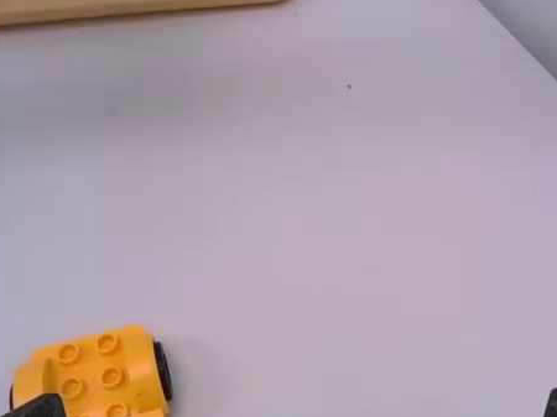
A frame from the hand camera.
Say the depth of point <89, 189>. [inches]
11.6 in.
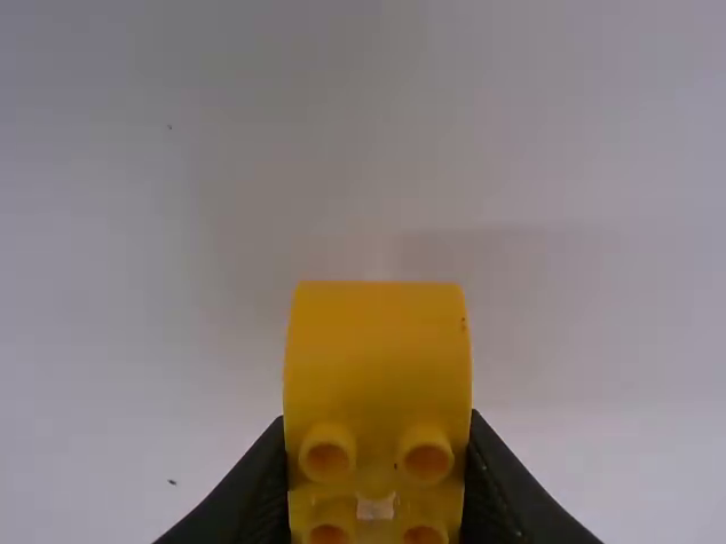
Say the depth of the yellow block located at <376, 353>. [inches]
2.9 in.
